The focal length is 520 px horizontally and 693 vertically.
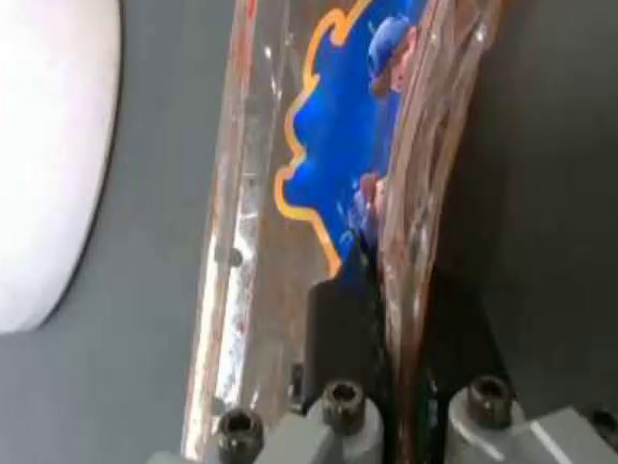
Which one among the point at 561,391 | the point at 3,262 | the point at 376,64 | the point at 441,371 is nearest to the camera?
the point at 441,371

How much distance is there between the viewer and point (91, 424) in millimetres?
276

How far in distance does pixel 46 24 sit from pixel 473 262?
210mm

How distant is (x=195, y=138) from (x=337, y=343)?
0.15 meters

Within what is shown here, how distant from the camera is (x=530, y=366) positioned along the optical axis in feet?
0.42

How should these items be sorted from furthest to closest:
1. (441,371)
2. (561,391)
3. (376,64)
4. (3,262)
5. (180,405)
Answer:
(3,262) → (180,405) → (376,64) → (561,391) → (441,371)

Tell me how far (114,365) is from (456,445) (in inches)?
8.53

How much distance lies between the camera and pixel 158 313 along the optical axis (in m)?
0.24

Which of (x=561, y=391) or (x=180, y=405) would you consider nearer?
(x=561, y=391)

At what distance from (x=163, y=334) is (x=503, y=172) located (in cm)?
16.3

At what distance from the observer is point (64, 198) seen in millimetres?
270

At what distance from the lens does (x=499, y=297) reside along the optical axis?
13.5 centimetres

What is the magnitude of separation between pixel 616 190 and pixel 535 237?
0.066 feet

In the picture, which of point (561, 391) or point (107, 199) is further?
point (107, 199)

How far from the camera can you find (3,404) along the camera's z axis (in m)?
0.35

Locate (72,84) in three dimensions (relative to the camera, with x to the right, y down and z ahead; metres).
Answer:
(-0.112, -0.052, 0.257)

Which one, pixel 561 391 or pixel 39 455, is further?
pixel 39 455

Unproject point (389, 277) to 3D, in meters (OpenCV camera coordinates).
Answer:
(0.019, 0.008, 0.119)

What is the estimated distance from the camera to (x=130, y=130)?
280 millimetres

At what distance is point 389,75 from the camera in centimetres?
14.3

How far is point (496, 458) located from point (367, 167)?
73 millimetres

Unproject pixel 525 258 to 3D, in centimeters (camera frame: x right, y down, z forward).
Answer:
(5.6, 0.5, 13.1)

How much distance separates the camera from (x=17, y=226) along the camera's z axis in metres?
0.26
